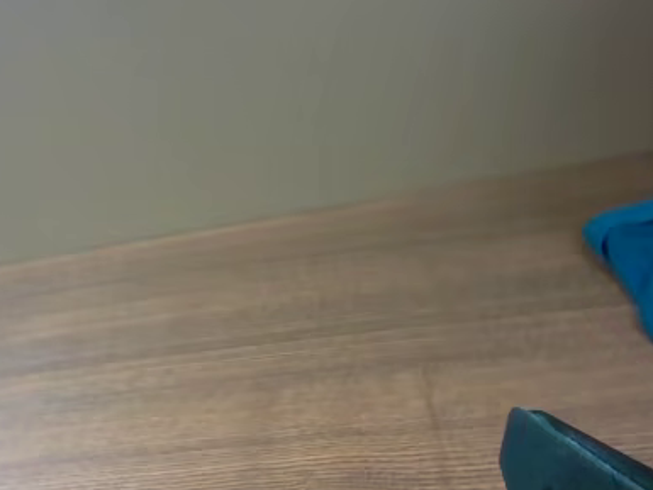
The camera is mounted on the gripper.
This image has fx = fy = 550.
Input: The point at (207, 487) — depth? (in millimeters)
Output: Close to 314 millimeters.
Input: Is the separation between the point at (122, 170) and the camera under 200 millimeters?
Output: no
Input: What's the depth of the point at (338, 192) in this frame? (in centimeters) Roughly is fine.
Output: It's roughly 61 centimeters from the lens.
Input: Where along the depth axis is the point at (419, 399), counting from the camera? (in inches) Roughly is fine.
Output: The camera is 14 inches from the point at (419, 399).
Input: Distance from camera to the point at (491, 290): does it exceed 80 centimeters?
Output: no
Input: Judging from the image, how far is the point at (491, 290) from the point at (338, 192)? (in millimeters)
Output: approx 220 millimeters
